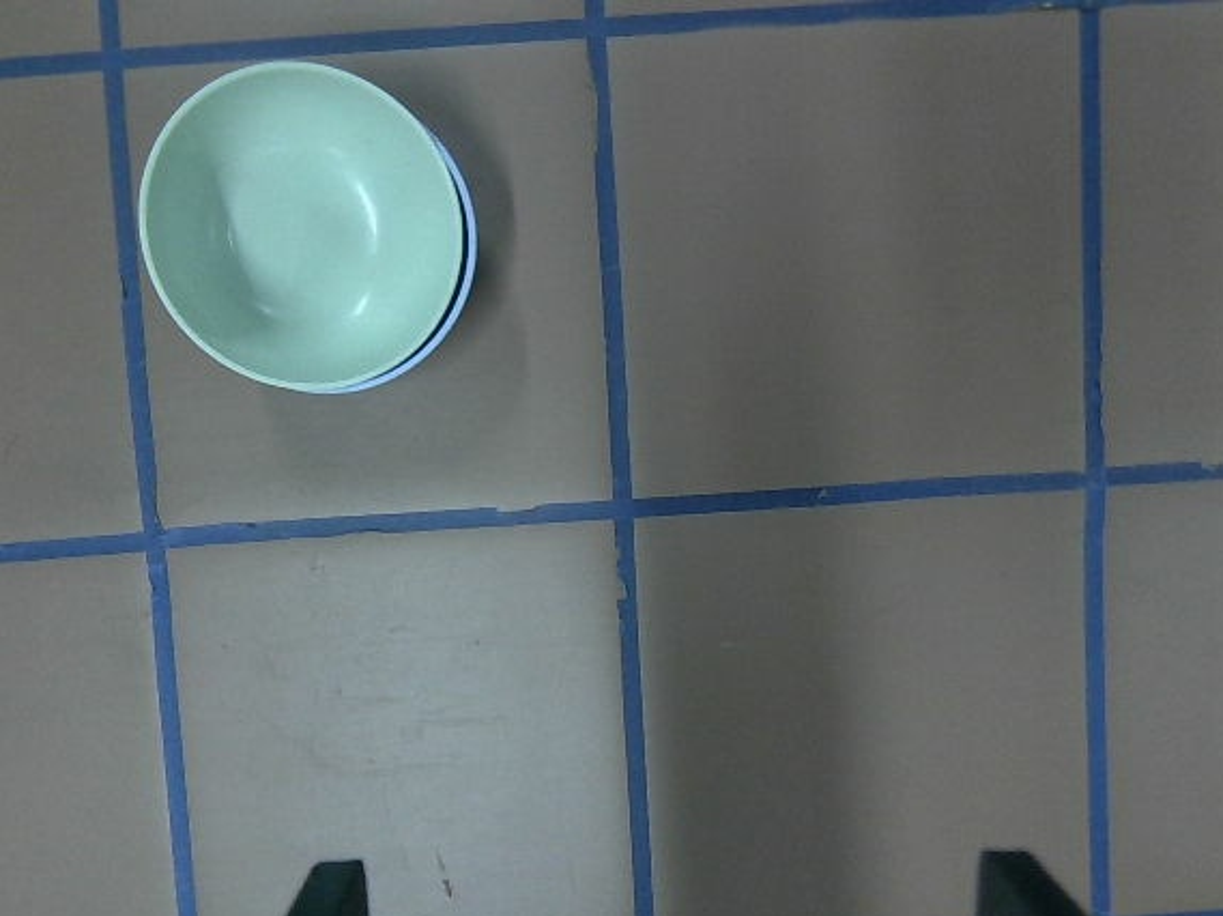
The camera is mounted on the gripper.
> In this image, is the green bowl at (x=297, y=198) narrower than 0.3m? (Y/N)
Y
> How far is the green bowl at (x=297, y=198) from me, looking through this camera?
From where the picture was taken, the green bowl at (x=297, y=198) is about 48.4cm away.
